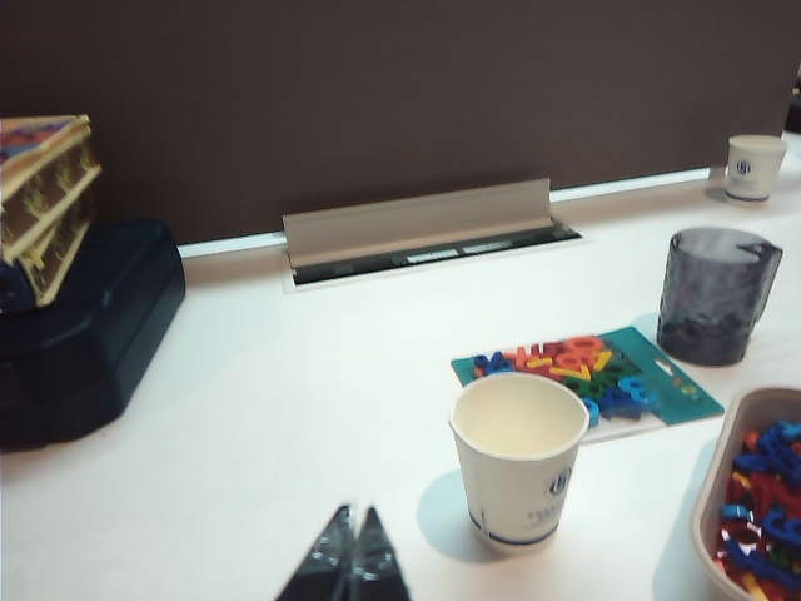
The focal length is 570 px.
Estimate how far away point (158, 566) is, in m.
0.340
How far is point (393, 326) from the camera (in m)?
0.570
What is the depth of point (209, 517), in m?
0.371
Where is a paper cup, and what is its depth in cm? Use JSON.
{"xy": [518, 425], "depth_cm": 34.6}
